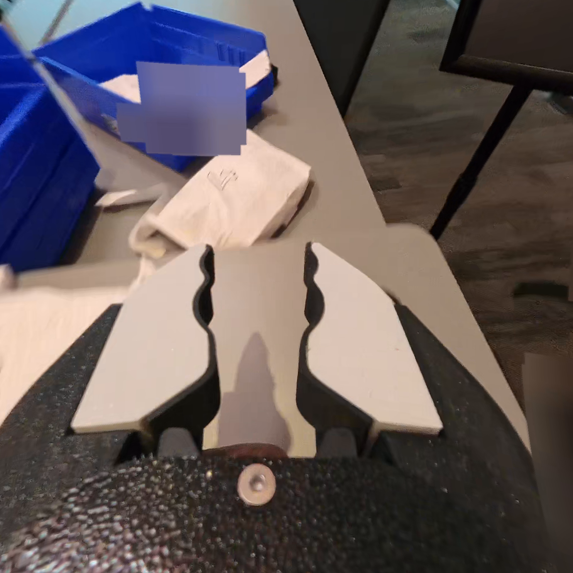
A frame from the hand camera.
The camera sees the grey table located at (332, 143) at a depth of 44.6 centimetres.
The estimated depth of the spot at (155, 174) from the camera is 42.3 centimetres.
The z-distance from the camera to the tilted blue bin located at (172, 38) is 49.9 centimetres.
